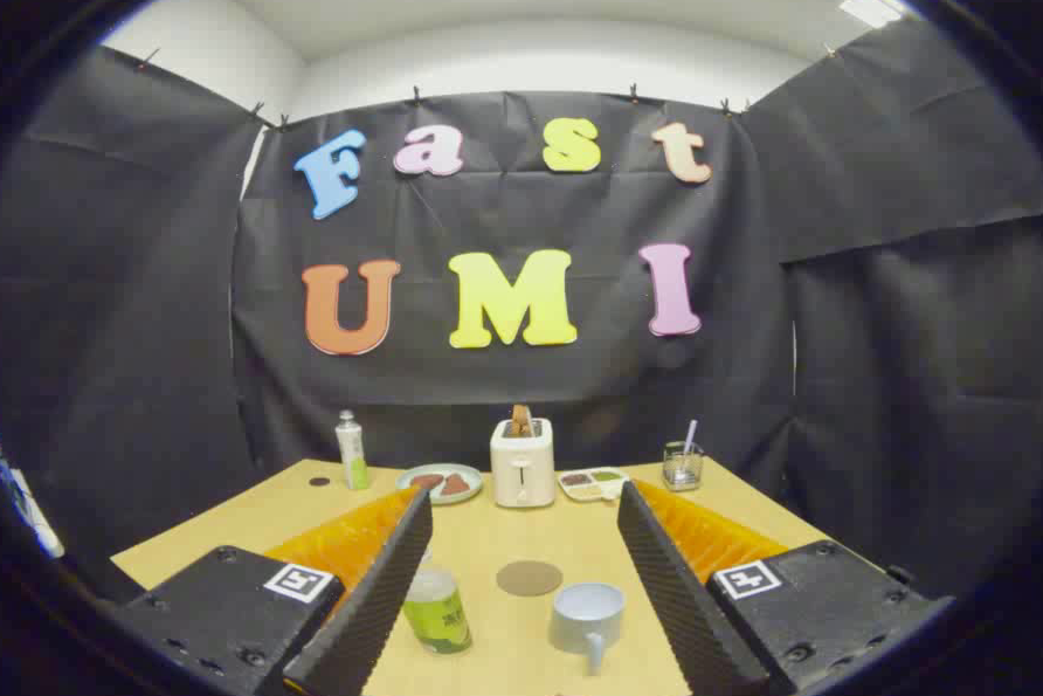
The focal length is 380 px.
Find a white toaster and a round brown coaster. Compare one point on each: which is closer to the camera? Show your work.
White toaster: at (522, 461), depth ≈ 71.2 cm
Round brown coaster: at (530, 577), depth ≈ 44.8 cm
Comparison: 44.8 < 71.2
Answer: round brown coaster
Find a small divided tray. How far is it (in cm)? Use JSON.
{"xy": [592, 483], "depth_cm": 79.0}
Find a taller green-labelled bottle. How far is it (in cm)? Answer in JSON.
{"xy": [352, 449], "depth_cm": 78.4}
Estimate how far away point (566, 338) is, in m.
1.02
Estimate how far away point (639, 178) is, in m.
1.06
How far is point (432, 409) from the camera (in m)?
1.00
